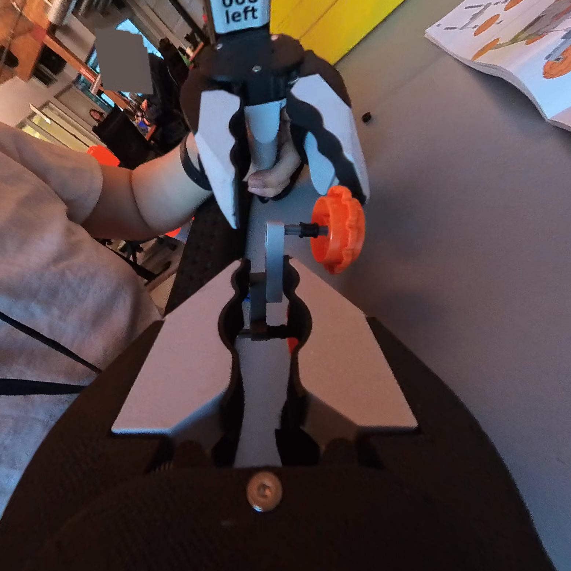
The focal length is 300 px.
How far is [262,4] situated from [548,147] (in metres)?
0.188

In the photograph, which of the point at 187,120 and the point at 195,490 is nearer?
the point at 195,490

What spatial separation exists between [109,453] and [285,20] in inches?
16.99

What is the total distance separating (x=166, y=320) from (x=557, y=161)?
0.577ft

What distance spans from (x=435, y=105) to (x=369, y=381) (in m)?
0.216

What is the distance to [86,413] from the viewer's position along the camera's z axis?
6.4 cm

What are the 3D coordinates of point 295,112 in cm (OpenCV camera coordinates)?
(0.5, -10.9, 18.8)

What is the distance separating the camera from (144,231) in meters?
0.456

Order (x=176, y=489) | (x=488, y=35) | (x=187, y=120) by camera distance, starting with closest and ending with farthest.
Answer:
(x=176, y=489) < (x=187, y=120) < (x=488, y=35)

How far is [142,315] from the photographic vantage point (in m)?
0.328

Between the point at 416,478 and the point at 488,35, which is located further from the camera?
the point at 488,35

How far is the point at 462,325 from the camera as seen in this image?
128 mm

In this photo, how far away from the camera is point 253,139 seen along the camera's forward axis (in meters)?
0.231

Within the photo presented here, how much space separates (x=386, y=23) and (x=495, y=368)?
39.2 centimetres

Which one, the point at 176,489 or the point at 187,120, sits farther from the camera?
the point at 187,120

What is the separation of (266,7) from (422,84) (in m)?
0.126

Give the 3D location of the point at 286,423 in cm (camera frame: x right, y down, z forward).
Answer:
(0.0, 7.4, 15.8)

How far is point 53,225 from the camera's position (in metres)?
0.285

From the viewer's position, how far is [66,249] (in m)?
0.282

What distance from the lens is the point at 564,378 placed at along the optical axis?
101 millimetres

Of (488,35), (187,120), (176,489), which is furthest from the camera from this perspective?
(488,35)

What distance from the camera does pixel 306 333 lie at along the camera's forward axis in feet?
0.311

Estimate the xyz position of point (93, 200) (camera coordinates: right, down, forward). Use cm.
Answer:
(-26.0, -11.5, 38.4)
